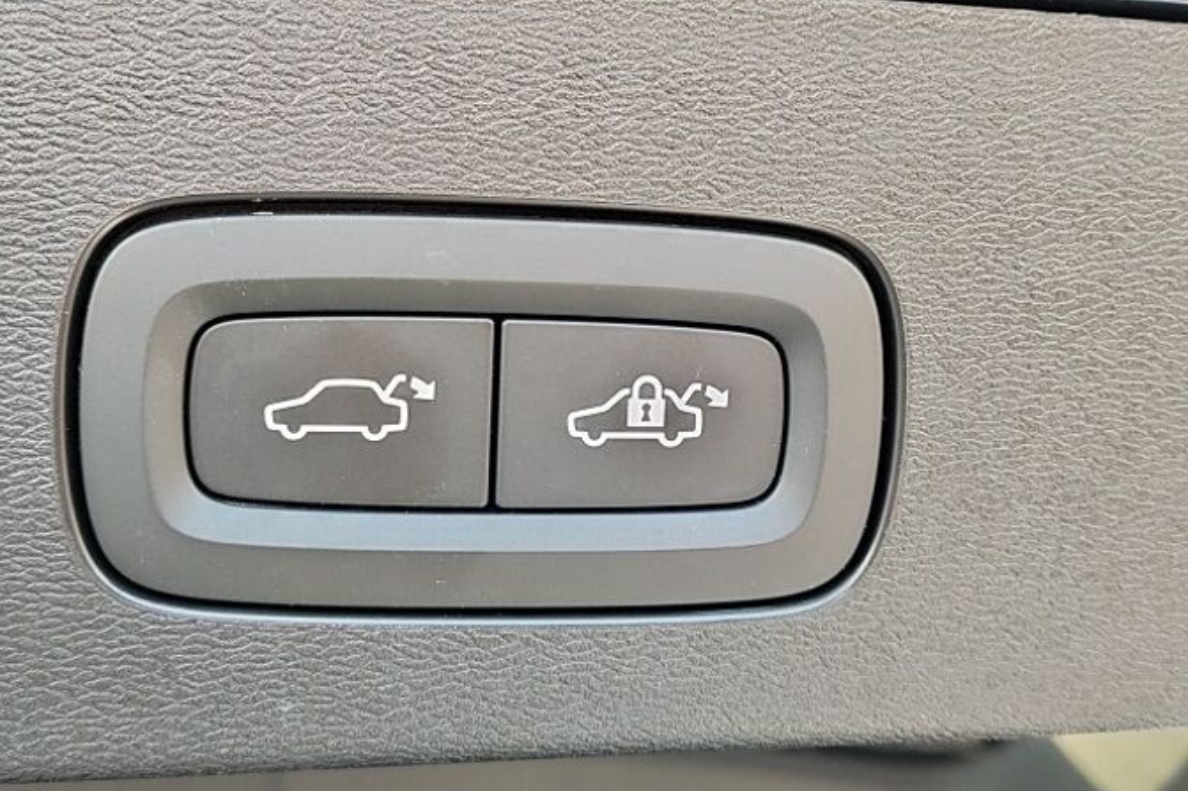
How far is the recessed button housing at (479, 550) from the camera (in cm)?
15.1
